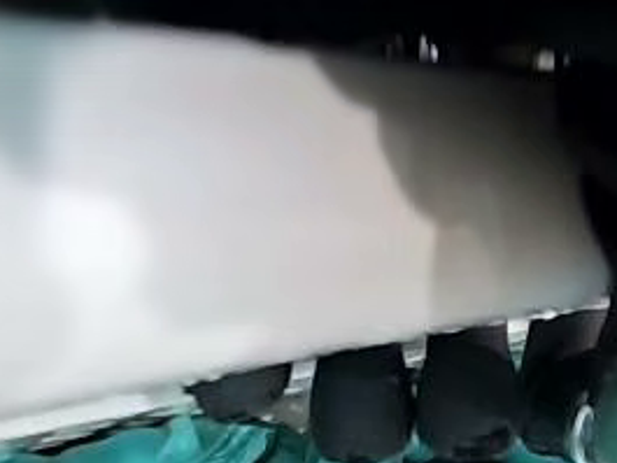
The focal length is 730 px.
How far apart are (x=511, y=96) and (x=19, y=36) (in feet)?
0.148

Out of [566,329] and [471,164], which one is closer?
[471,164]

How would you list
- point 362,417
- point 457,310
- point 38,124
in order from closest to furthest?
point 38,124 < point 457,310 < point 362,417

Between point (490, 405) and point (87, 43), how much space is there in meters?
0.073

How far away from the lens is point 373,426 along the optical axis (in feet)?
0.369

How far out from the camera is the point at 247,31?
0.259ft

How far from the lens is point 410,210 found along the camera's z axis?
73 mm

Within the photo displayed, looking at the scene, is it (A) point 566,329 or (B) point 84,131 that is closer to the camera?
(B) point 84,131

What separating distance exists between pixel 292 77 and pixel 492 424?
63 mm

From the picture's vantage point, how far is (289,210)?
67mm

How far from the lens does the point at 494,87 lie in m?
0.076

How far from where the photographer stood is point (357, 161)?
70 millimetres

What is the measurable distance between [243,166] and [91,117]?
1.2 centimetres

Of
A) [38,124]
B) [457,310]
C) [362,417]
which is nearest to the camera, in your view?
[38,124]

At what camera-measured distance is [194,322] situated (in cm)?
6.5

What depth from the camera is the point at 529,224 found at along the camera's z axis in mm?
81

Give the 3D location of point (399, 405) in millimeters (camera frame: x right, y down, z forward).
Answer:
(14, 28, 113)

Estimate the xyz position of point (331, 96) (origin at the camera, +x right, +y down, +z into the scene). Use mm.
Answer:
(2, -12, 68)

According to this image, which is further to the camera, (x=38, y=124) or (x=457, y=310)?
(x=457, y=310)

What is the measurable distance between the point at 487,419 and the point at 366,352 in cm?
2.1

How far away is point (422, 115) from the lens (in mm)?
72

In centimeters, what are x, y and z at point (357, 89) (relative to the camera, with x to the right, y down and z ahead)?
(0.5, -1.3, 7.0)
